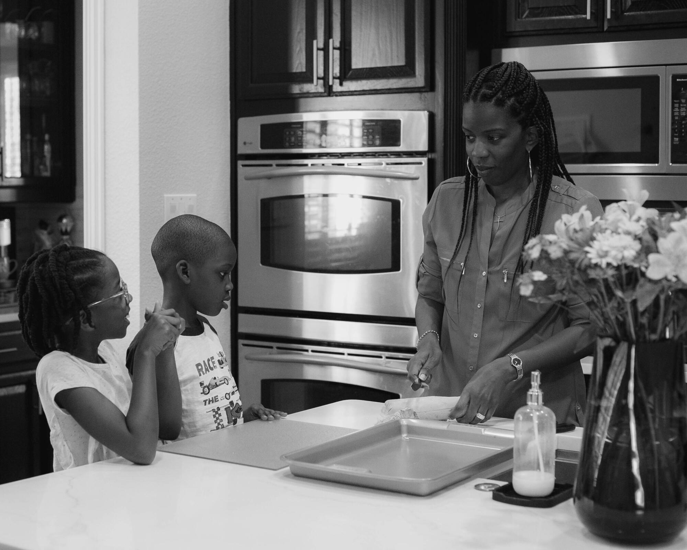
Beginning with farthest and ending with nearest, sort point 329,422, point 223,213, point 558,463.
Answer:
1. point 223,213
2. point 329,422
3. point 558,463

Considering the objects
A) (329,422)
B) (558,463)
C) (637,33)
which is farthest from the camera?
(637,33)

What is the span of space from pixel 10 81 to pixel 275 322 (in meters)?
1.50

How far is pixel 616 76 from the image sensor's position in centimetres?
258

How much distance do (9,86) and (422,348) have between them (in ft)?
7.89

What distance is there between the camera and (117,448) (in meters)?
1.39

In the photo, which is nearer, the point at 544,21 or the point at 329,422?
the point at 329,422

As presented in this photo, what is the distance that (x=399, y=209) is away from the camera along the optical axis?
8.98ft

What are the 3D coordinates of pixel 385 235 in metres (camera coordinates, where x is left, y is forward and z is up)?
(-0.13, 2.77, 0.13)

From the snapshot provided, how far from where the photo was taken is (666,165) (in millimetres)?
2551

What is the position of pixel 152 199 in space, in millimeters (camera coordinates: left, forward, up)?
(603, 2777, 240)

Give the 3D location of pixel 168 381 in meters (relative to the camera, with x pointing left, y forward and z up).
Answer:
(0.32, 1.60, -0.19)

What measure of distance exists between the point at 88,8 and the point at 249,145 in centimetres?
67

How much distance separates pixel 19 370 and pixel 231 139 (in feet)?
3.73

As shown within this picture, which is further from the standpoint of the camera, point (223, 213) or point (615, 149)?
point (223, 213)

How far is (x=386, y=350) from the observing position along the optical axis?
110 inches

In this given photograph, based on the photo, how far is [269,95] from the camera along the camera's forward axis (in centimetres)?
300

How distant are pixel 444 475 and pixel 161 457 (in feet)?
1.59

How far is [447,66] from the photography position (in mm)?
2666

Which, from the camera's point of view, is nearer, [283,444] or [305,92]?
[283,444]

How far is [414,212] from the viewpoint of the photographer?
2.71m

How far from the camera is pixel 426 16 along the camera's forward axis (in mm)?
2674

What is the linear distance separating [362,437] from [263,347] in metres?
1.60
